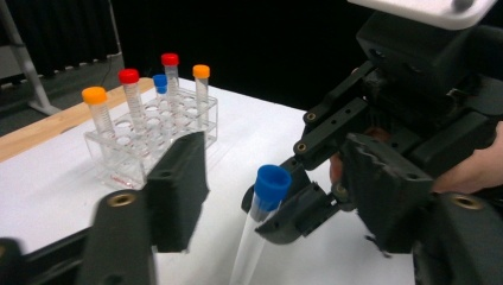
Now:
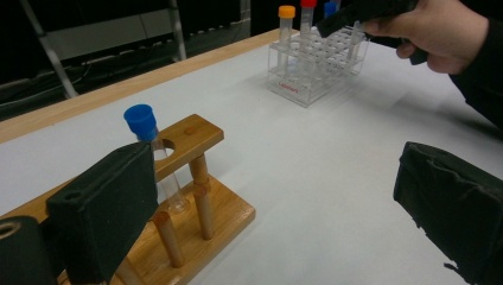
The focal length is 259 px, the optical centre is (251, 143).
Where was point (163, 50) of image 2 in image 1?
[15, 93]
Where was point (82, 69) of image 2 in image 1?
out of view
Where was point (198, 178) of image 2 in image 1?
out of view
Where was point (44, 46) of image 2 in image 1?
out of view
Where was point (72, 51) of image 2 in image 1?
out of view
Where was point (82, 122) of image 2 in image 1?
out of view
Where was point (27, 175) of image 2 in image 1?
out of view
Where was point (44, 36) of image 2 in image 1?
out of view
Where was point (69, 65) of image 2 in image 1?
out of view
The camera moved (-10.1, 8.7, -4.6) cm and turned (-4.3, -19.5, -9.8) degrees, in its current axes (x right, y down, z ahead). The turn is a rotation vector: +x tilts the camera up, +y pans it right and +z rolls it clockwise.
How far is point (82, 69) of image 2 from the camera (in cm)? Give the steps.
Same point in image 1: out of view, so can't triangulate
Estimated depth: about 181.8 cm
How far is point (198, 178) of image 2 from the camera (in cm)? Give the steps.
Same point in image 1: out of view, so can't triangulate
Estimated depth: about 22.3 cm
